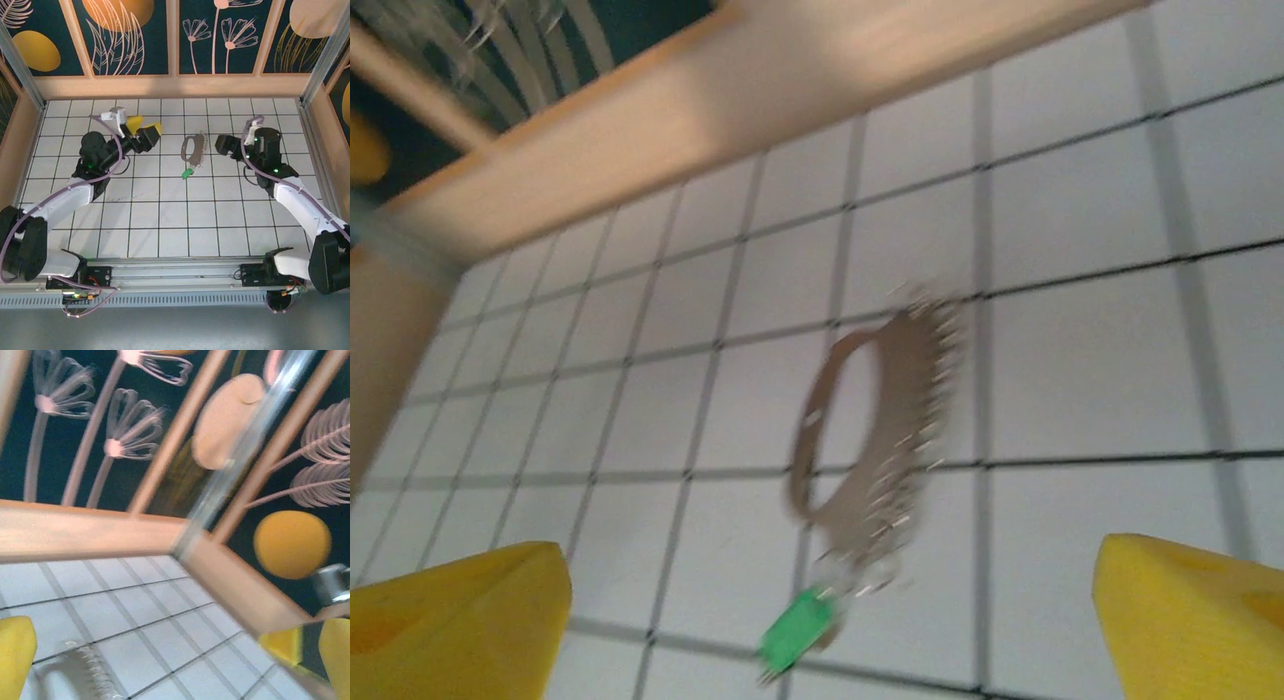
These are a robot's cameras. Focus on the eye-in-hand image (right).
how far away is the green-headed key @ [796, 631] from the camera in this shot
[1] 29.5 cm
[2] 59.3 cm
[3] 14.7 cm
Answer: [1]
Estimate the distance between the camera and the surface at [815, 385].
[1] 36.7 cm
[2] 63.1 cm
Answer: [1]
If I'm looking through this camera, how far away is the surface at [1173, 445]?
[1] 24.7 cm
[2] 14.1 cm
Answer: [1]
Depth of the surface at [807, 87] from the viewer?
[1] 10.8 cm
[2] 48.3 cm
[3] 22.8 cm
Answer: [2]
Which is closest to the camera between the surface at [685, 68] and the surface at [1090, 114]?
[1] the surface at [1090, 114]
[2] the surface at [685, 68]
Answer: [1]
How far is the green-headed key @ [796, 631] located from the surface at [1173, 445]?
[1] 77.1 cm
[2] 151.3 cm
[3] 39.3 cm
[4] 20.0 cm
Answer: [4]
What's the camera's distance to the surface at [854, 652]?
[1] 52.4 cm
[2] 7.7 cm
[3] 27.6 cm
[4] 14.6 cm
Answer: [3]
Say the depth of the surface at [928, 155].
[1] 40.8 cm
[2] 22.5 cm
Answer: [1]
